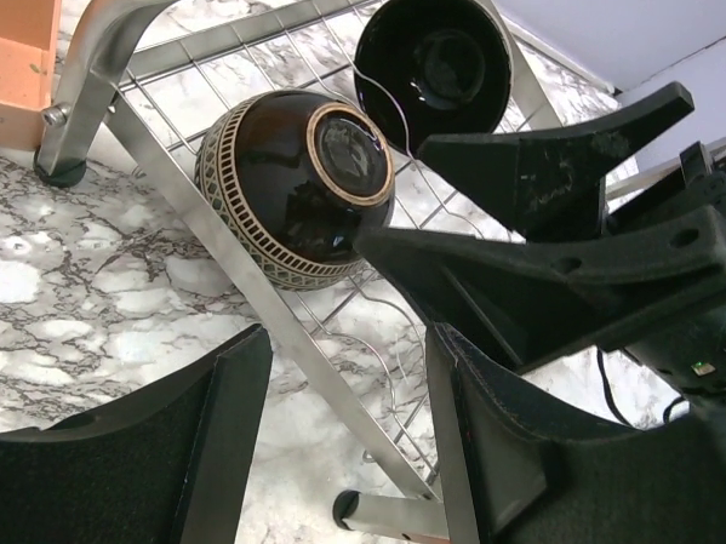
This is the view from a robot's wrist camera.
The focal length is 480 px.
Say the depth of pixel 247,21. I need it in centimeters. Digits only.
Answer: 27.3
Say the depth of pixel 475,216. I need it in centimeters. Digits only.
Answer: 46.4
Say the depth of pixel 533,113. I need it in centimeters. Digits only.
Answer: 46.6
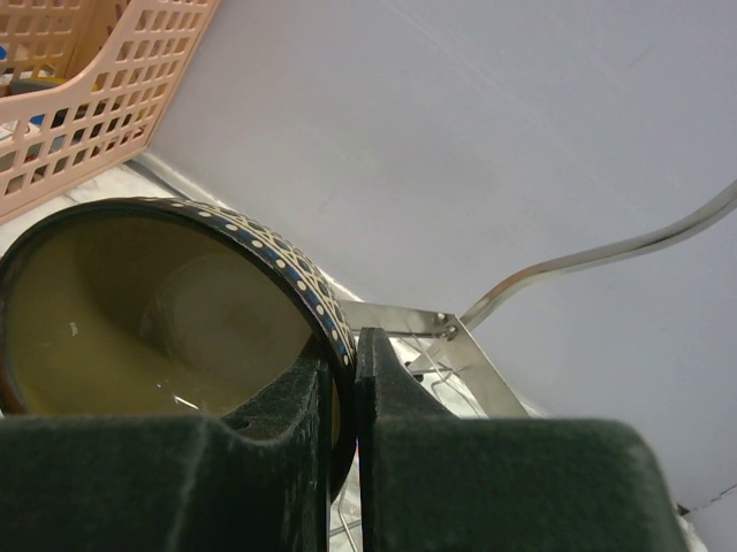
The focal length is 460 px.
Say the depth of pixel 439,412. I need it in centimeters. Digits only.
Answer: 7.9
Say the depth of pixel 579,202. I need it in centimeters. Digits only.
Answer: 43.2
Say the depth of pixel 63,52. I need it in centimeters. Digits only.
Answer: 36.6
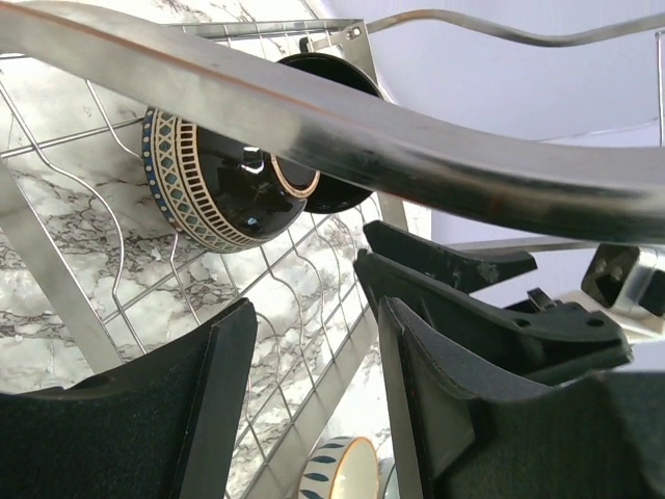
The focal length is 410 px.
Say the depth of pixel 68,409. I need it in centimeters. Digits only.
Answer: 4.4
Say the depth of pixel 207,273. I need it in centimeters. Digits only.
Answer: 31.3
Say the depth of pixel 73,346. I need it in centimeters. Digits only.
Answer: 22.5
